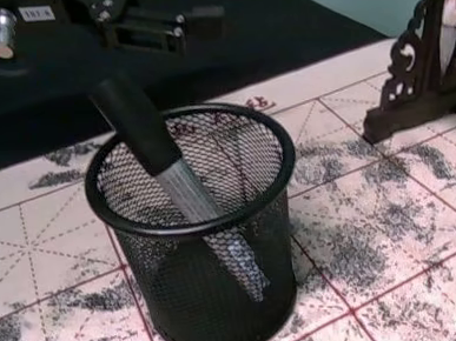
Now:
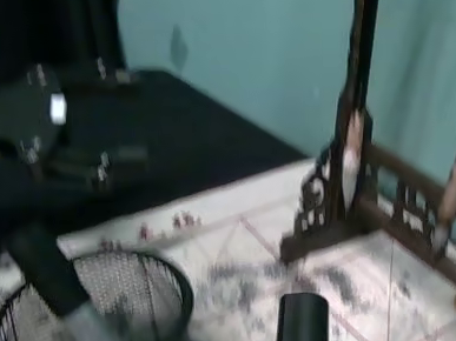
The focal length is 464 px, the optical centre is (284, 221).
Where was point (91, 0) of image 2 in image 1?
out of view
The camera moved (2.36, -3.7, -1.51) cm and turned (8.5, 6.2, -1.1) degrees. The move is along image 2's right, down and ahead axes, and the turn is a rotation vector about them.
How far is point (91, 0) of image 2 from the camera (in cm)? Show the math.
Same point in image 1: out of view, so can't triangulate
Estimated depth ≈ 85.2 cm
